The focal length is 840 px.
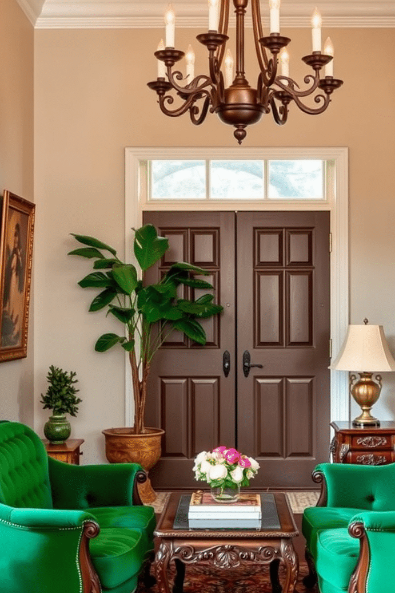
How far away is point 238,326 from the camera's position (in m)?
6.53

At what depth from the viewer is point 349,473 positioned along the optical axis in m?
4.60

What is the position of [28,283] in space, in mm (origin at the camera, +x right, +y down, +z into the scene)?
(-1174, -89, 5913)

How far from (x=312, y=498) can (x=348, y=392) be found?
850mm

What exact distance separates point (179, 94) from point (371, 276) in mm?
3124

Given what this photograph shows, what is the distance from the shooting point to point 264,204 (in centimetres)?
651

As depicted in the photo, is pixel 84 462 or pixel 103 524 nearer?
pixel 103 524

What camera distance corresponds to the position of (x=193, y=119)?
3.80 metres

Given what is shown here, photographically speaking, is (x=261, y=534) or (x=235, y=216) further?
(x=235, y=216)

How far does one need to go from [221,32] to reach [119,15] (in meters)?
2.69

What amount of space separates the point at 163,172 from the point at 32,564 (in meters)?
3.69

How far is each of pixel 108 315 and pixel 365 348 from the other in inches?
78.0

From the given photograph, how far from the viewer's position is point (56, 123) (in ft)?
21.1

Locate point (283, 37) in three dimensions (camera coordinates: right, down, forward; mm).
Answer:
(326, -980, 3205)

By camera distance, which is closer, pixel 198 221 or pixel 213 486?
pixel 213 486

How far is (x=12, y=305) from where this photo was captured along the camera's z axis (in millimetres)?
5496

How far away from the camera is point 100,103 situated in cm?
644

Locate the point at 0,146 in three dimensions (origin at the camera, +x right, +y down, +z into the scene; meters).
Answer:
(-1.23, -0.94, 5.32)

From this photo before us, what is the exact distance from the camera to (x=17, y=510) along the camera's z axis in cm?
366

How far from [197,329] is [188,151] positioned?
1.34m

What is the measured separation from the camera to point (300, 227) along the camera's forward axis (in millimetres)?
6504
